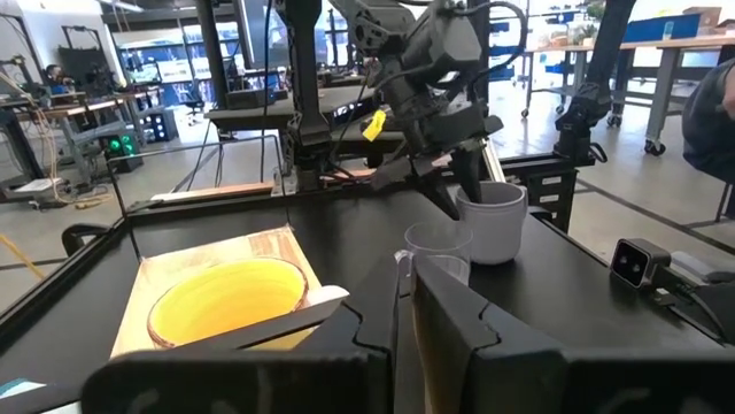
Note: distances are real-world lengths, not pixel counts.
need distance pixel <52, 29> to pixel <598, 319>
18.3 ft.

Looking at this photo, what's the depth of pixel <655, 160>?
11.9 ft.

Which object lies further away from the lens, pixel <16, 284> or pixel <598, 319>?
Pixel <16, 284>.

